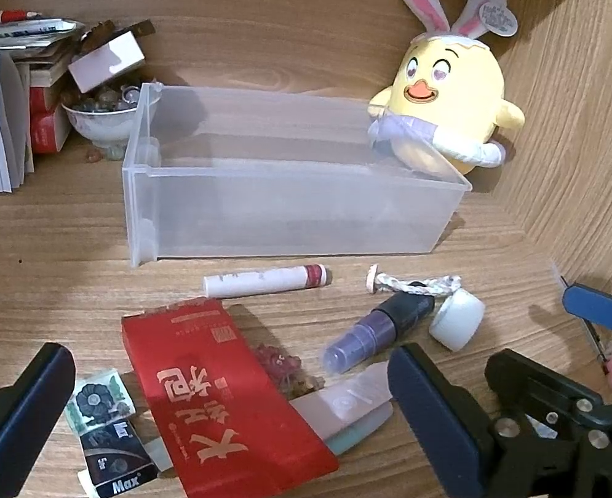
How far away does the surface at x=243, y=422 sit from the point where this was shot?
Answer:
135mm.
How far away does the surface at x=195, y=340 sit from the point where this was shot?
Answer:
171mm.
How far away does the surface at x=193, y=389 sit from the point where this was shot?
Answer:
149mm.
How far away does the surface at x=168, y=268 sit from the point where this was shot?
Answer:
245mm.
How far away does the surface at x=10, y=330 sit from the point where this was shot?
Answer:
171mm.
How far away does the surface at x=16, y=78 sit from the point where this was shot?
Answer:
225mm.
